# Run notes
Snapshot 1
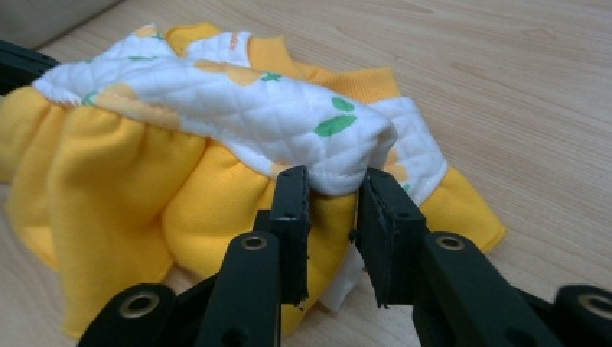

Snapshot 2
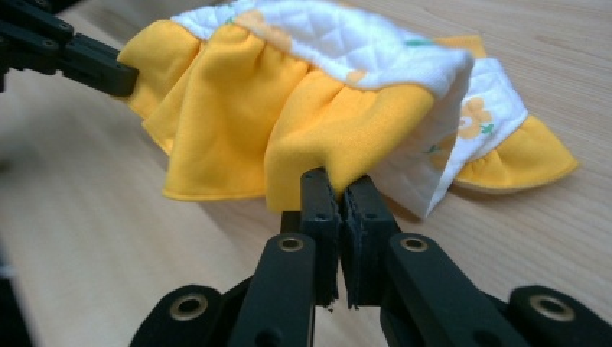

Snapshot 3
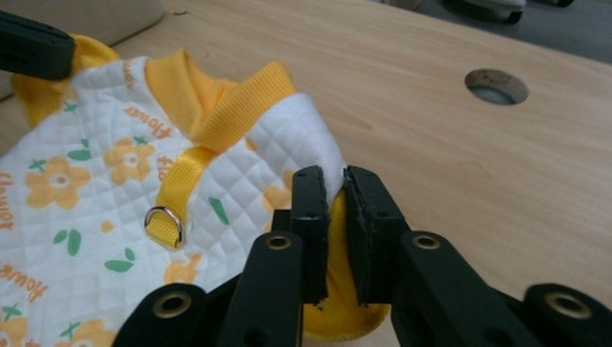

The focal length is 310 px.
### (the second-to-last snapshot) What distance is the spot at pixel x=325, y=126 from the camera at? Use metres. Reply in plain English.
Approximately 0.110 m.

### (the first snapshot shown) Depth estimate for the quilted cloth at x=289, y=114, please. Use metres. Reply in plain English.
About 0.100 m.

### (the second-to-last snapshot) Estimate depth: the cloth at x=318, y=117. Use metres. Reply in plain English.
0.121 m or so.

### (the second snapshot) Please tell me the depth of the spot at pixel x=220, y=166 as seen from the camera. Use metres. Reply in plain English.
Its depth is about 0.154 m.

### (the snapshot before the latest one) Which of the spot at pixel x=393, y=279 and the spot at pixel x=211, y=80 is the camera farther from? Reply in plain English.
The more distant is the spot at pixel x=211, y=80.

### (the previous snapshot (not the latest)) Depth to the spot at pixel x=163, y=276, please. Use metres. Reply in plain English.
Roughly 0.172 m from the viewpoint.

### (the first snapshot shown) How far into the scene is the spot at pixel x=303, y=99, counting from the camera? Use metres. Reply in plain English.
The spot at pixel x=303, y=99 sits about 0.103 m away.

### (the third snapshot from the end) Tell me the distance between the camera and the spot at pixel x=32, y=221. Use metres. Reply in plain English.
Roughly 0.143 m.

